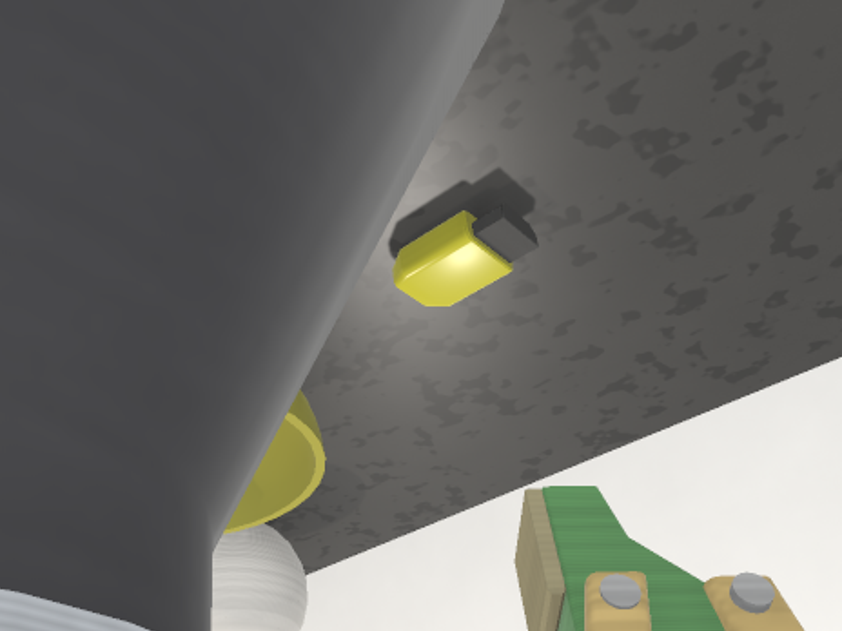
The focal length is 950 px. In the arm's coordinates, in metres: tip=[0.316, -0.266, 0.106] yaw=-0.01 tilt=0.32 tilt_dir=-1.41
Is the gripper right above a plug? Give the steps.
Plug: pixel (463, 256)
Spot straight below the gripper: (261, 84)
Error right in the image ≈ 0.051 m
Error up in the image ≈ -0.079 m
Image right, in the arm's axes = (cos(yaw), sin(yaw)) = (cos(-0.01), sin(-0.01)) = (1.000, -0.010)
Image up, in the arm's axes = (-sin(yaw), cos(yaw)) = (0.010, 1.000)
Move = error right × image right + error up × image up = 0.051 × (1.000, -0.010) + (-0.079) × (0.010, 1.000) = (0.050, -0.080) m
New position = tip + move = (0.316, -0.266) + (0.050, -0.080) = (0.366, -0.346) m
Distance to move = √(0.050² + (-0.080)²) = 0.094 m
Lined up (within 0.02 m)? 0.094 ≥ 0.02, so no
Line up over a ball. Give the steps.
Ball: pixel (256, 599)
Spot straight below the gripper: (261, 84)
Error right in the image ≈ -0.019 m
Error up in the image ≈ -0.238 m
Image right, in the arm's axes = (cos(yaw), sin(yaw)) = (cos(-0.01), sin(-0.01)) = (1.000, -0.010)
Image up, in the arm's axes = (-sin(yaw), cos(yaw)) = (0.010, 1.000)
Move = error right × image right + error up × image up = -0.019 × (1.000, -0.010) + (-0.238) × (0.010, 1.000) = (-0.021, -0.238) m
New position = tip + move = (0.316, -0.266) + (-0.021, -0.238) = (0.295, -0.504) m
Distance to move = √((-0.021)² + (-0.238)²) = 0.239 m
Lined up before moving (within 0.02 m)? 0.239 ≥ 0.02, so no
